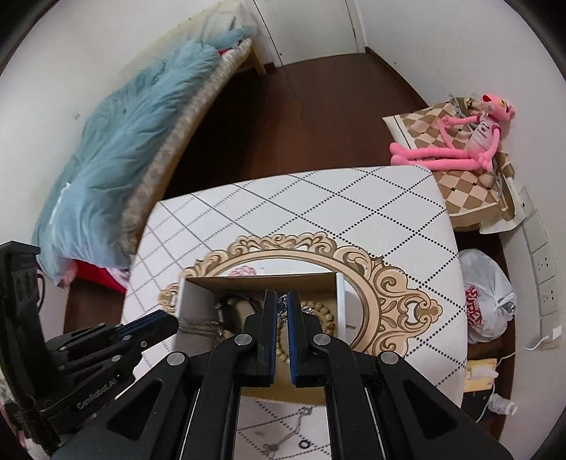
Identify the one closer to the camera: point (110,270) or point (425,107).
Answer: I'd say point (110,270).
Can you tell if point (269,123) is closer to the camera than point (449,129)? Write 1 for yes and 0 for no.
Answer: 0
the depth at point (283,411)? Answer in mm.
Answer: Point (283,411) sits about 201 millimetres away.
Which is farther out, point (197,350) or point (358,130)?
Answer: Point (358,130), by depth.
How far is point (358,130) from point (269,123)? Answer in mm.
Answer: approx 562 millimetres
